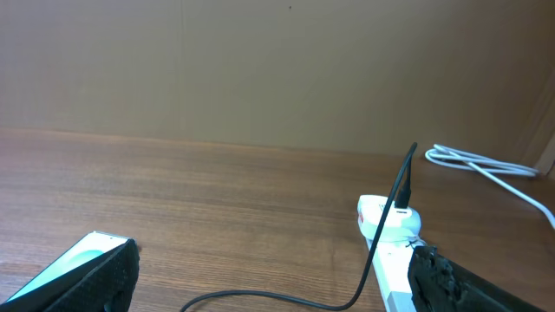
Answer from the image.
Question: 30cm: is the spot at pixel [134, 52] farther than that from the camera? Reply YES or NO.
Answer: YES

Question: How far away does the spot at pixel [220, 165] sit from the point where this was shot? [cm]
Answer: 55.2cm.

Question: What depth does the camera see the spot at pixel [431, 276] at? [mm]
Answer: Approximately 82mm.

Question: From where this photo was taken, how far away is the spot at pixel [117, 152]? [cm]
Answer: It's roughly 58.0cm from the lens.

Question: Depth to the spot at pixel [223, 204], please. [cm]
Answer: Approximately 43.6cm.

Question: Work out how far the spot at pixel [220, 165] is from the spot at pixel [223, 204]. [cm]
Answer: approx 13.2cm

